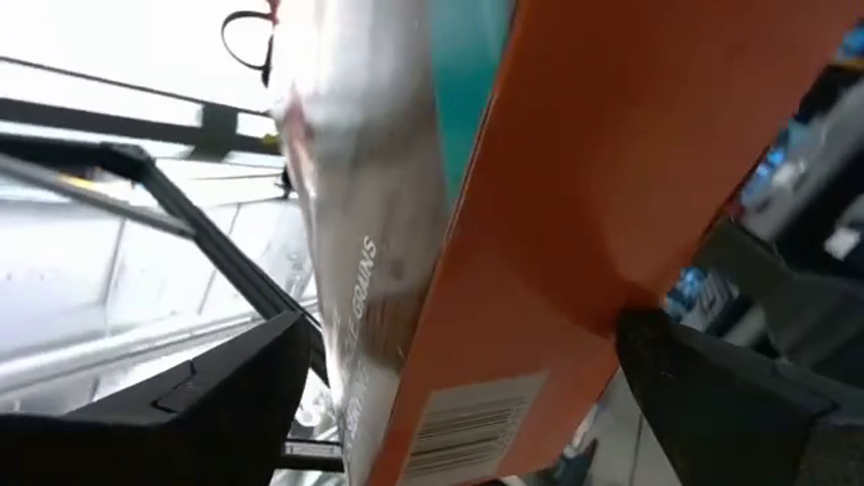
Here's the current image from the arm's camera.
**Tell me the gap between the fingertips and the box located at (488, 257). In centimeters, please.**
3.2 cm.

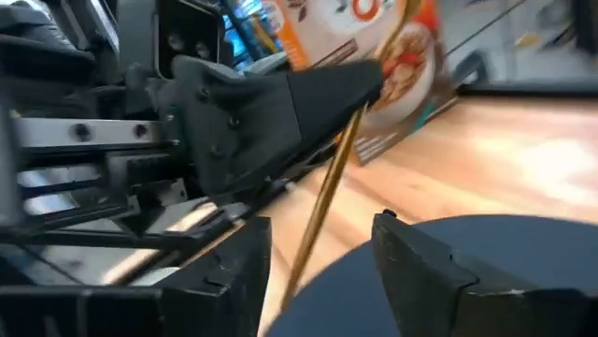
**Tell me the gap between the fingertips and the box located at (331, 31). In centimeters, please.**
34.7 cm.

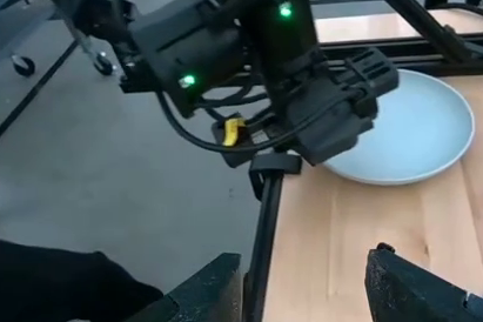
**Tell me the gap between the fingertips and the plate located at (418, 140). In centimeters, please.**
37.8 cm.

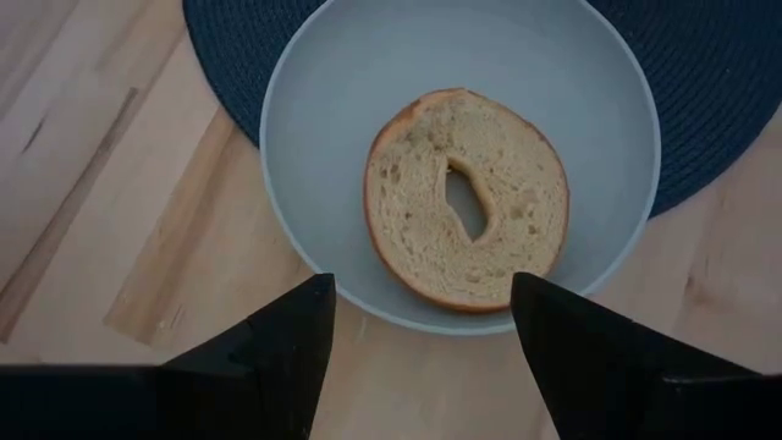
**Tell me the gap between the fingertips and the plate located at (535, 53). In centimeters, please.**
17.3 cm.

